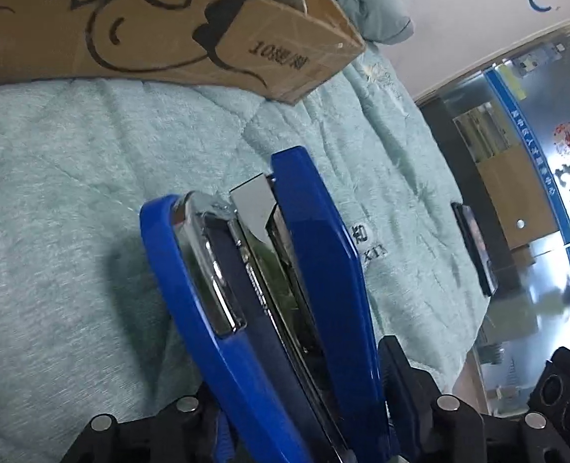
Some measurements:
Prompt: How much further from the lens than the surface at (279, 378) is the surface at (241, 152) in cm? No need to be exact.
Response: Close to 8cm.

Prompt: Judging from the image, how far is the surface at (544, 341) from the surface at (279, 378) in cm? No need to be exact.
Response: They're about 282cm apart.

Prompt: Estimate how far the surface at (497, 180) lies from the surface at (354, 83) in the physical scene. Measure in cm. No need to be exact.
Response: It comes to 223cm.

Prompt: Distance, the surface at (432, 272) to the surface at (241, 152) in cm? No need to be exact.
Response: I get 22cm.

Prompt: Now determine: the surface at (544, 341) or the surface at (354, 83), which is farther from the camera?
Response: The surface at (544, 341) is further away.

